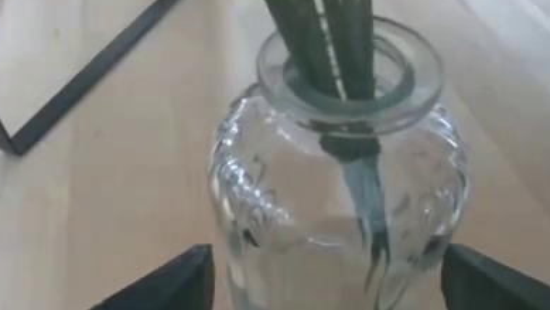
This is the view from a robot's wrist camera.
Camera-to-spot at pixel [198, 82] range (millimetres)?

240 mm

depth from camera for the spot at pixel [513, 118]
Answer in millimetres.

220 mm

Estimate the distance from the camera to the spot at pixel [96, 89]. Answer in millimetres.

236 mm

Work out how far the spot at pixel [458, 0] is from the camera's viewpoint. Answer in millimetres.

301 mm

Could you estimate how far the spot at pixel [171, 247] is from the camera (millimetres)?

171 mm

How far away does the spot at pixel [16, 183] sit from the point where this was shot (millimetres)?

193 mm

